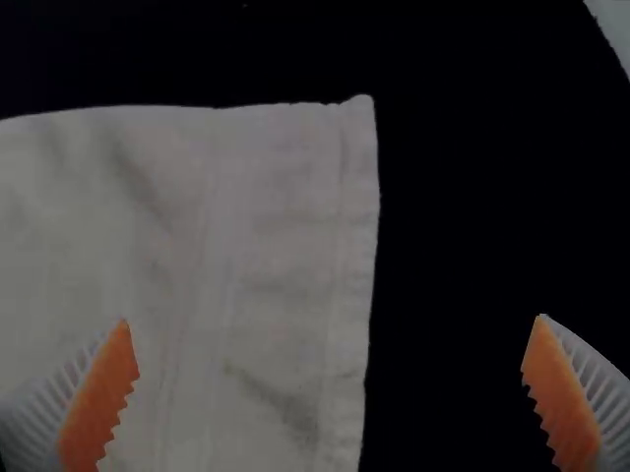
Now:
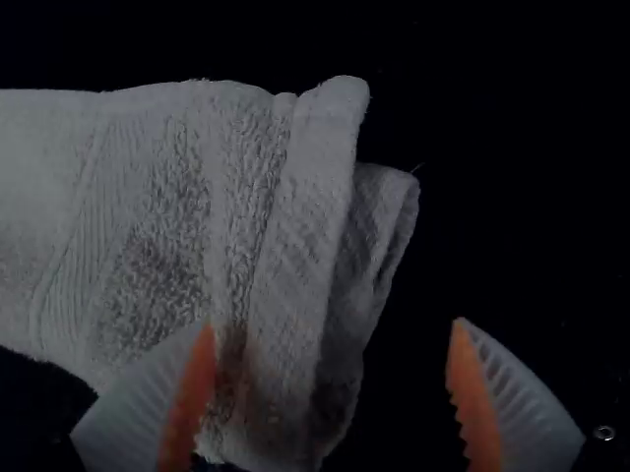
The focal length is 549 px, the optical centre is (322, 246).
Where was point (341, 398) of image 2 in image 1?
out of view
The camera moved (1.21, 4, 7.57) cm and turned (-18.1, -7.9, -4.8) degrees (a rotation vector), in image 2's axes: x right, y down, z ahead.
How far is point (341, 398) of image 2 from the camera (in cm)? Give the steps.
Match in image 1: out of view, so can't triangulate
Depth by eye ≈ 12.5 cm
